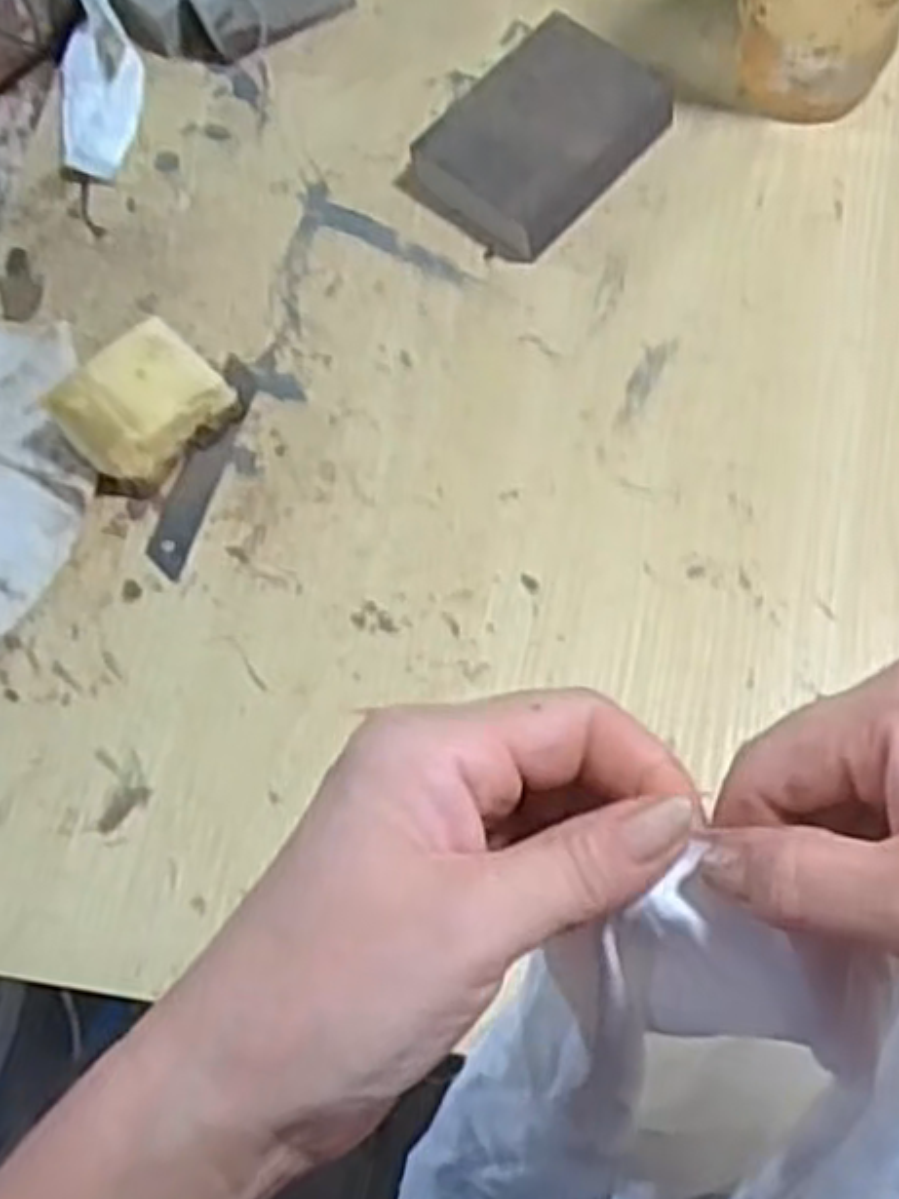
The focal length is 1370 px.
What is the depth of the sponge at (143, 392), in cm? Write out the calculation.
Endpoints: (195, 349), (83, 462)
Actual size ≈ 6.3 cm
Size in pixels = sqrt((195 - 83)^2 + (462 - 349)^2) = 159 px
Distance = focal length * actual size / size in pixels = 1370 * 6.3 / 159 = 54.3 cm
